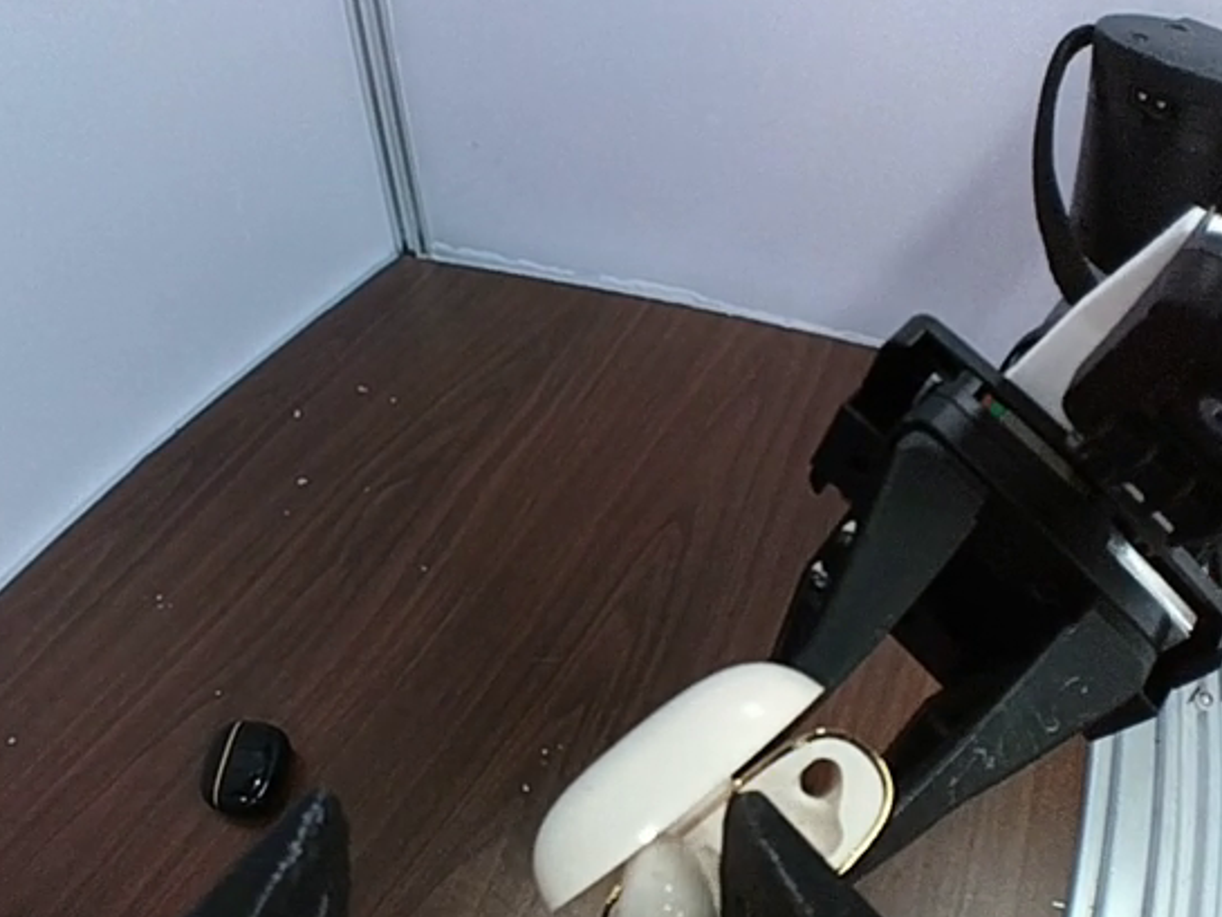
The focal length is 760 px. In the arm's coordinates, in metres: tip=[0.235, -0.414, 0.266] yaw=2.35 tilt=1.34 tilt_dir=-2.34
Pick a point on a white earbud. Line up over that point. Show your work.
White earbud: pixel (664, 911)
Going straight down, the gripper lands at: (541, 855)
Offset right in the image ~ 0.018 m
Offset up in the image ~ -0.008 m
Image right, in the arm's axes = (cos(yaw), sin(yaw)) = (cos(2.35), sin(2.35)) = (-0.703, 0.711)
Image up, in the arm's axes = (-sin(yaw), cos(yaw)) = (-0.711, -0.703)
Move = offset right * image right + offset up * image up = 0.018 * (-0.703, 0.711) + (-0.008) * (-0.711, -0.703) = (-0.007, 0.018) m
Goal = tip + move = (0.235, -0.414) + (-0.007, 0.018) = (0.228, -0.396) m
Length of the move = sqrt((-0.007)**2 + 0.018**2) = 0.019 m
Lined up before the move (within 0.02 m)? 0.019 < 0.02, so yes
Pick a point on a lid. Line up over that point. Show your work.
Lid: pixel (678, 758)
Going straight down, the gripper lands at: (541, 855)
Offset right in the image ~ 0.020 m
Offset up in the image ~ 0.011 m
Image right, in the arm's axes = (cos(yaw), sin(yaw)) = (cos(2.35), sin(2.35)) = (-0.703, 0.711)
Image up, in the arm's axes = (-sin(yaw), cos(yaw)) = (-0.711, -0.703)
Move = offset right * image right + offset up * image up = 0.020 * (-0.703, 0.711) + 0.011 * (-0.711, -0.703) = (-0.022, 0.006) m
Goal = tip + move = (0.235, -0.414) + (-0.022, 0.006) = (0.213, -0.408) m
Length of the move = sqrt((-0.022)**2 + 0.006**2) = 0.023 m
Lined up before the move (within 0.02 m)? 0.023 >= 0.02, so no
